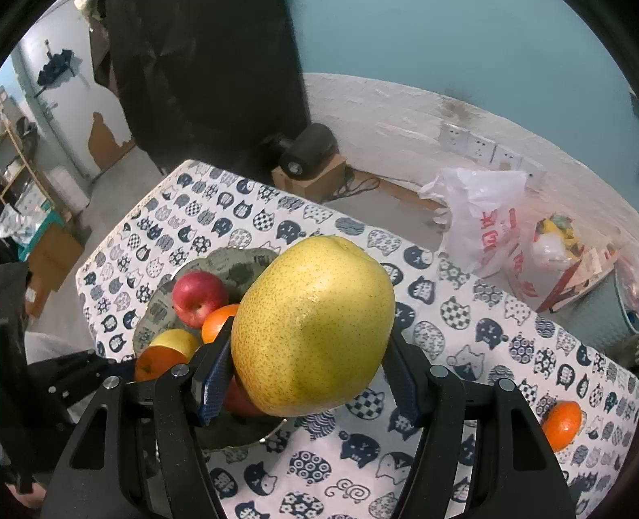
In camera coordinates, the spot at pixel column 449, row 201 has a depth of 23.4 in.
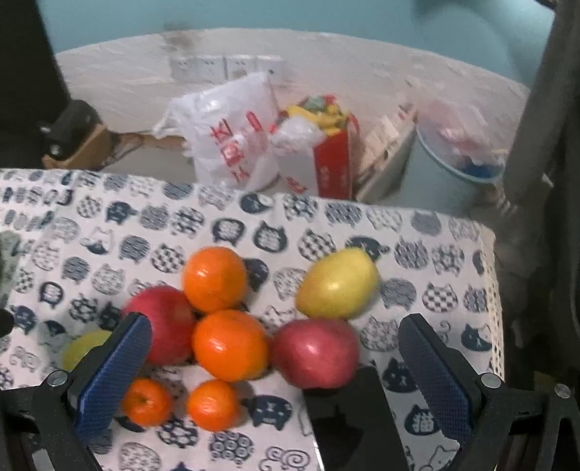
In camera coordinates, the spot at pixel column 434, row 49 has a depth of 21.9 in.
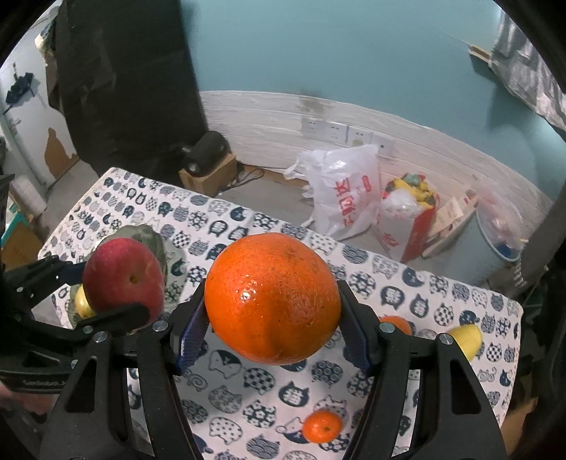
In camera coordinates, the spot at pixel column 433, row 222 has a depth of 24.7 in.
